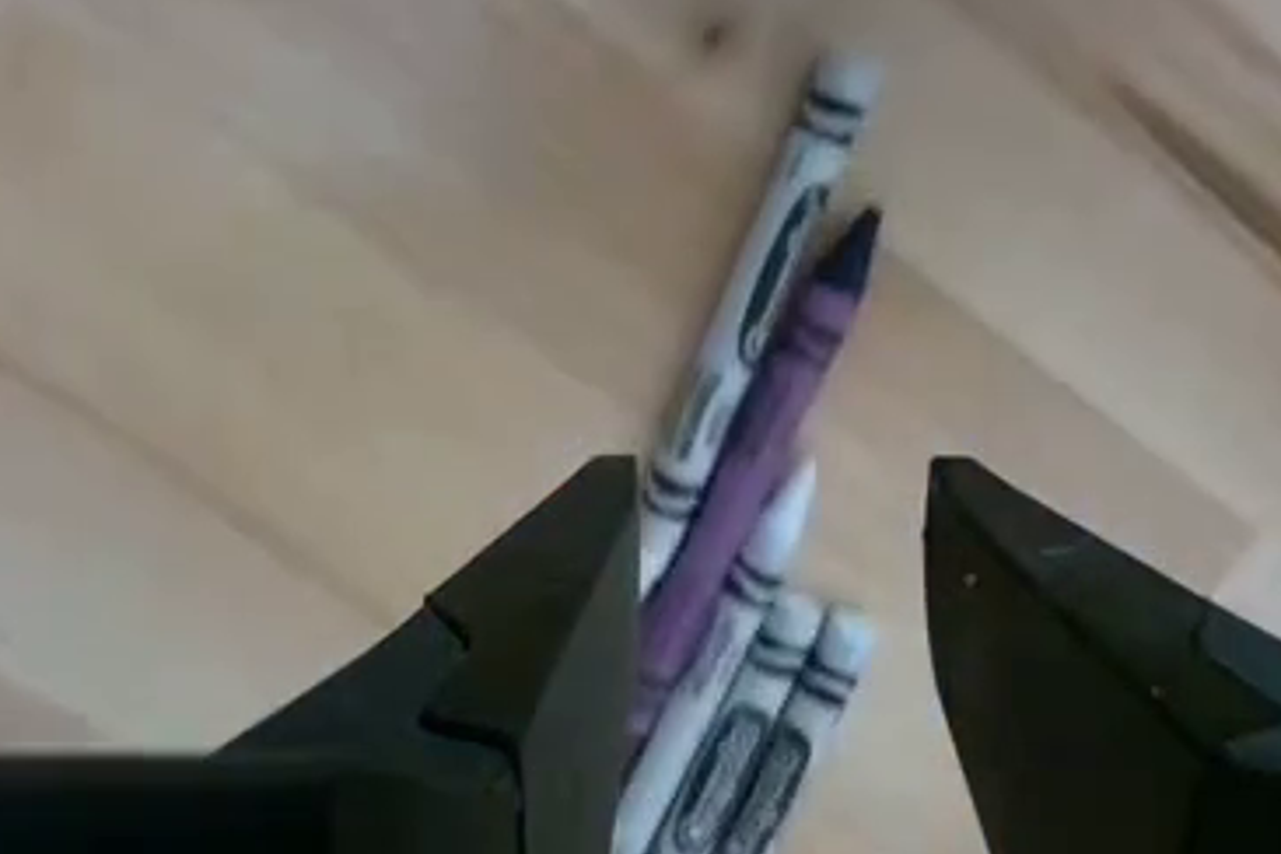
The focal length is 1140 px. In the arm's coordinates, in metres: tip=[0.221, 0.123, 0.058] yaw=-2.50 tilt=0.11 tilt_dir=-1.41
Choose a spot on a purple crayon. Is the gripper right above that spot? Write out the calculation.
Purple crayon: at (792, 369)
Where the gripper would land: (747, 346)
Error right in the image: about 0.006 m
Error up in the image: about -0.003 m
Image right, in the arm's axes = (cos(yaw), sin(yaw)) = (cos(-2.50), sin(-2.50)) = (-0.801, -0.598)
Image up, in the arm's axes = (-sin(yaw), cos(yaw)) = (0.598, -0.801)
Move = error right * image right + error up * image up = 0.006 * (-0.801, -0.598) + (-0.003) * (0.598, -0.801) = (-0.007, -0.001) m
New position = tip + move = (0.221, 0.123) + (-0.007, -0.001) = (0.214, 0.122) m
Distance to move = sqrt((-0.007)^2 + (-0.001)^2) = 0.007 m
Lined up (within 0.02 m)? 0.007 < 0.02, so yes
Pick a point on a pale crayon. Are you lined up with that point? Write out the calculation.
Pale crayon: at (848, 75)
Where the gripper would land: (747, 346)
Error right in the image: about 0.014 m
Error up in the image: about 0.039 m
Image right, in the arm's axes = (cos(yaw), sin(yaw)) = (cos(-2.50), sin(-2.50)) = (-0.801, -0.598)
Image up, in the arm's axes = (-sin(yaw), cos(yaw)) = (0.598, -0.801)
Move = error right * image right + error up * image up = 0.014 * (-0.801, -0.598) + 0.039 * (0.598, -0.801) = (0.012, -0.040) m
New position = tip + move = (0.221, 0.123) + (0.012, -0.040) = (0.233, 0.083) m
Distance to move = sqrt(0.012^2 + (-0.040)^2) = 0.042 m
Lined up (within 0.02 m)? 0.042 >= 0.02, so no
